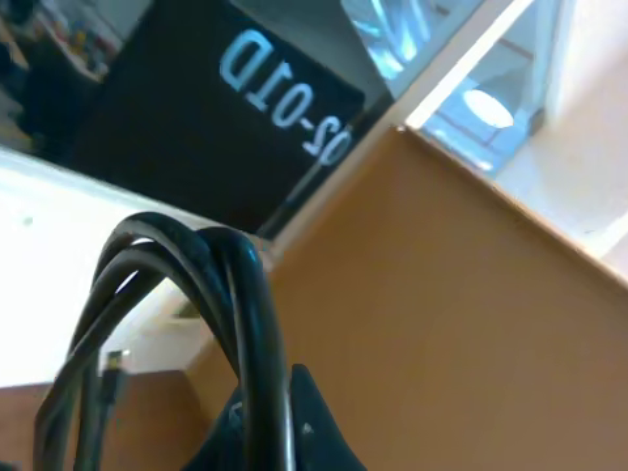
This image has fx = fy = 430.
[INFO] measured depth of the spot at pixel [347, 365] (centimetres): 88.5
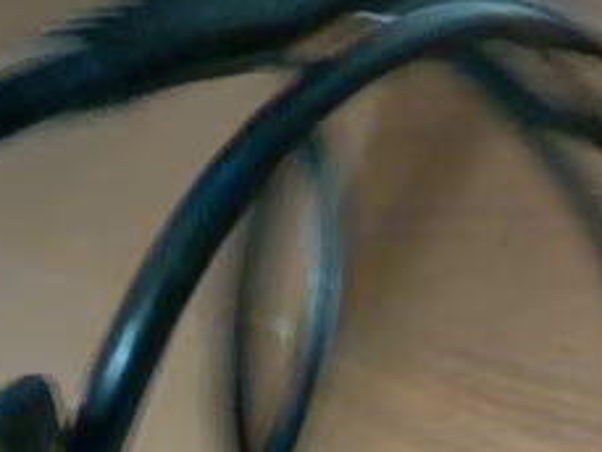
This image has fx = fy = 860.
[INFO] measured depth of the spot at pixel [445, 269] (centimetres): 79.7
